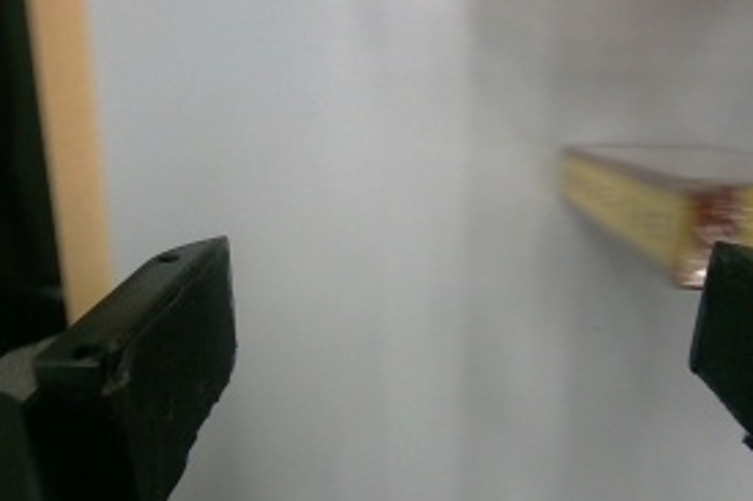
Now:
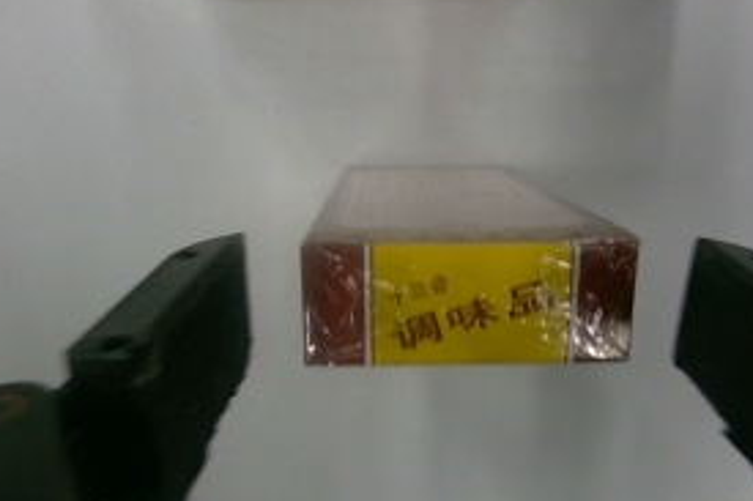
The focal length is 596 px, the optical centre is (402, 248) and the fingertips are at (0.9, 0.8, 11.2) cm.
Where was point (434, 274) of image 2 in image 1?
out of view
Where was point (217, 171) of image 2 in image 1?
[449, 147]
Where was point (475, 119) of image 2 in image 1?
[682, 105]
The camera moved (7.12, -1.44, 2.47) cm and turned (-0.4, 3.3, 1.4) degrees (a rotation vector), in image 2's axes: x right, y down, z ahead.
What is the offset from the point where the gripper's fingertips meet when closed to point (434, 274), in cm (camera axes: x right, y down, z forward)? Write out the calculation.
Match in image 1: out of view, so can't triangulate
Depth ≈ 10.3 cm
Right of the camera = (x − centre x) × depth / focal length = (434 − 402) × 10.3 / 596 = 0.6 cm
Down from the camera = (y − centre y) × depth / focal length = (274 − 248) × 10.3 / 596 = 0.4 cm
From the fingertips = (right, down, depth) − fingertips = (0.6, 0.4, 10.3) − (0.9, 0.8, 11.2) = (-0.3, -0.4, -0.9) cm
If I closed now, would that point be between the fingertips? yes
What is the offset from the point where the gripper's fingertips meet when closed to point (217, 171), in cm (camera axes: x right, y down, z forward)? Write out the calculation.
Match in image 1: (449, 147)
Lens distortion: small
Without the rotation = (449, 147) rotated by (0.4, -3.3, -1.4) degrees = (412, 142)
Disparity in x = 412 − 217 = 195 px
Pixels from centre = 412 − 402 = 10 px
Depth = (focal length × move right − pixels from centre × move ahead) / disparity = (596 × 7.12 − 10 × 2.47) / 195 = (4243.52 − 24.7) / 195 = 4218.82 / 195 = 21.6 cm
Right of the camera = (x − centre x) × depth / focal length = (217 − 402) × 21.6 / 596 = -6.7 cm
Down from the camera = (y − centre y) × depth / focal length = (171 − 248) × 21.6 / 596 = -2.8 cm
From the fingertips = (right, down, depth) − fingertips = (-6.7, -2.8, 21.6) − (0.9, 0.8, 11.2) = (-7.6, -3.6, 10.4) cm
If I closed now, would that point be between the fingertips? no
